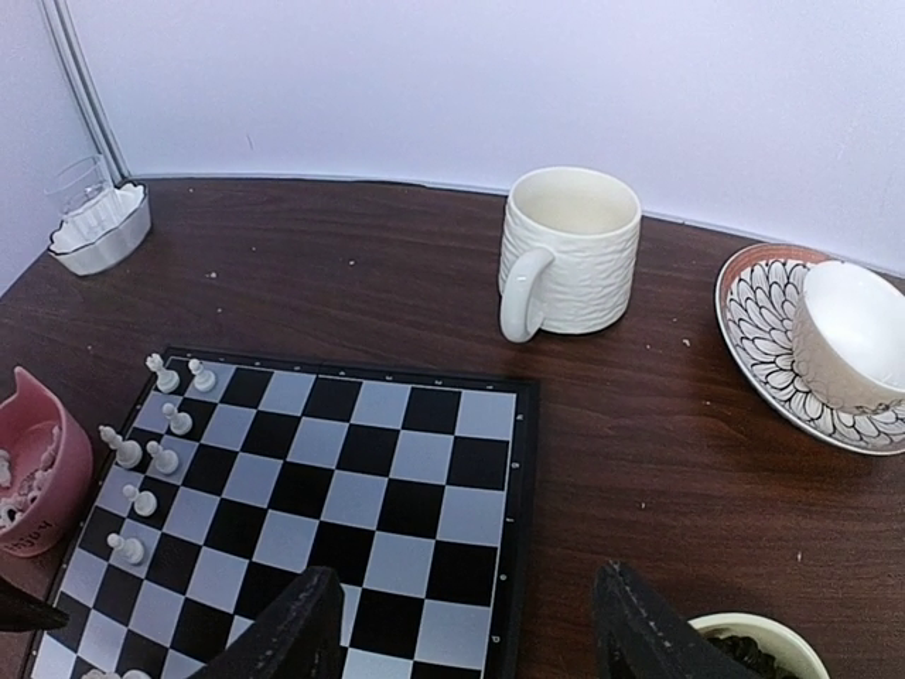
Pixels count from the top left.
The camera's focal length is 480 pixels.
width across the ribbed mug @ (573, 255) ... 9 centimetres
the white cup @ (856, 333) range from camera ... 27 centimetres
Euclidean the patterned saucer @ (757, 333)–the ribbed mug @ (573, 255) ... 16 centimetres
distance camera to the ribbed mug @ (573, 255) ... 29 centimetres
